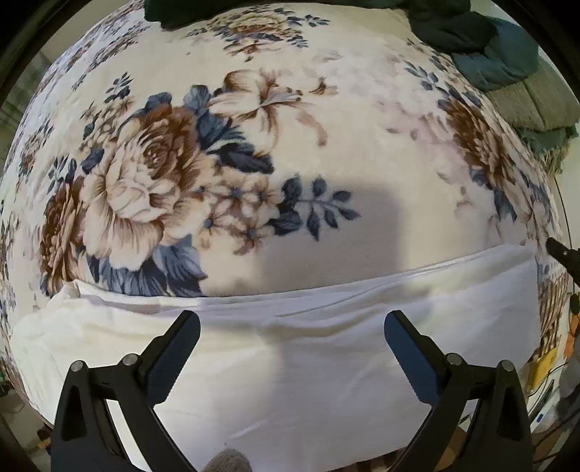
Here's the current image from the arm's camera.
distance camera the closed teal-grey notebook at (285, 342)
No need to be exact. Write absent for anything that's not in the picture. absent
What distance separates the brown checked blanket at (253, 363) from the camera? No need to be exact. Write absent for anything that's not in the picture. absent
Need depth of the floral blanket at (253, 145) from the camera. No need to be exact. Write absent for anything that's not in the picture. ~23cm
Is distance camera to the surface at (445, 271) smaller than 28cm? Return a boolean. true
